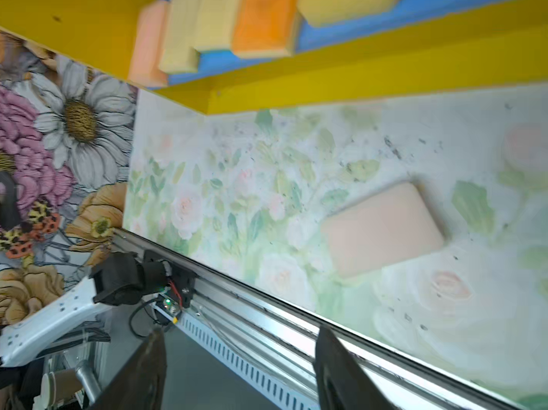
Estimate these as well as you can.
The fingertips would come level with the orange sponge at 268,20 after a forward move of 21.1 cm.
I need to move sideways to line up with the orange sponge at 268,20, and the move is 2.9 cm right.
